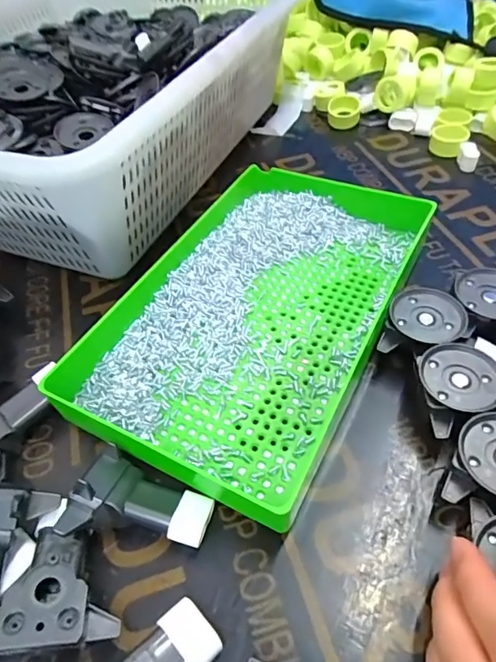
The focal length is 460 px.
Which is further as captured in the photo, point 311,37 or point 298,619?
point 311,37

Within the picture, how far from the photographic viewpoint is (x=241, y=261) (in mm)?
329

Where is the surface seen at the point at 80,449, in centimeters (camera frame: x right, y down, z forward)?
(-9.6, 6.8, 26.5)

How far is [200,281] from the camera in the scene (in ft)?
1.028

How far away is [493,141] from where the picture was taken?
1.472 feet

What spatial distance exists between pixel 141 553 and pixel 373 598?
10.9cm

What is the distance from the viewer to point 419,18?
1.615 feet

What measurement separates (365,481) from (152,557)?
0.367 ft

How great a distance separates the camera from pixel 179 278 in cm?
31.3

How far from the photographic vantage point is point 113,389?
0.875 feet

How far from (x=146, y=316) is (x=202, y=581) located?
0.156 meters

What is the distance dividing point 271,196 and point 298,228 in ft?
0.147

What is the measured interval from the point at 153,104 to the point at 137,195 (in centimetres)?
5.7

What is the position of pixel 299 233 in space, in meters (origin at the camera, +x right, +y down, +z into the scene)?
(0.038, -0.073, 0.344)

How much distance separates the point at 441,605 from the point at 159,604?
0.119m

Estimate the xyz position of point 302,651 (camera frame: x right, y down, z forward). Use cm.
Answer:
(2.3, 13.4, 19.3)

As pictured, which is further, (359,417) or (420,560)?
(359,417)

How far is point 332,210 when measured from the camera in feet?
1.173

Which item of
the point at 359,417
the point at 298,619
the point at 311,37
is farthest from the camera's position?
the point at 311,37

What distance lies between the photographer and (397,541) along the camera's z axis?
0.219 meters

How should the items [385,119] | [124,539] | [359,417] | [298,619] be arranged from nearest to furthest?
[298,619] < [124,539] < [359,417] < [385,119]

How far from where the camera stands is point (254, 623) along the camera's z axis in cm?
20.1
